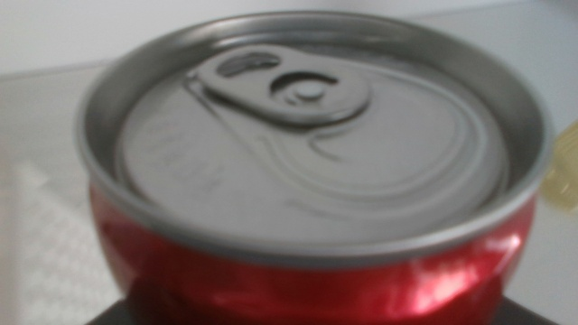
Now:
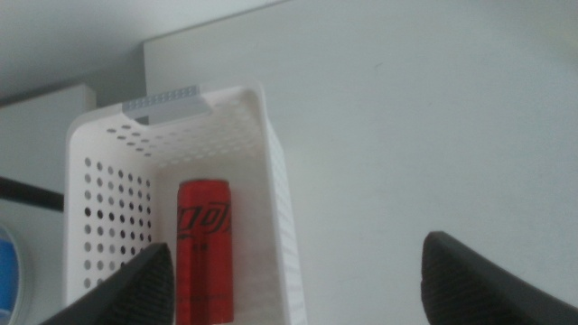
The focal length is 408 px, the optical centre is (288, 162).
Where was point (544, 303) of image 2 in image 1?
on the gripper
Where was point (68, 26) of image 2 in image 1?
out of view
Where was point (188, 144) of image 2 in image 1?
out of view
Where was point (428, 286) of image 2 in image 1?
on the gripper
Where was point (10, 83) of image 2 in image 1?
out of view
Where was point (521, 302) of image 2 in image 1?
on the gripper
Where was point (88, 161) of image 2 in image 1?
out of view
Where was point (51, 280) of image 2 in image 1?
out of view
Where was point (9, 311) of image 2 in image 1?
out of view
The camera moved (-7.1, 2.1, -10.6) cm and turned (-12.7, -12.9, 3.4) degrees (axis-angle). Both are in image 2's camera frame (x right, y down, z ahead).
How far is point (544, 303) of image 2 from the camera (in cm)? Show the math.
Same point in image 1: it moves with the camera, so can't triangulate
Depth ≈ 7.8 cm
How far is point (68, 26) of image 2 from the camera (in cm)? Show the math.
Same point in image 1: out of view, so can't triangulate
Depth ≈ 51.1 cm
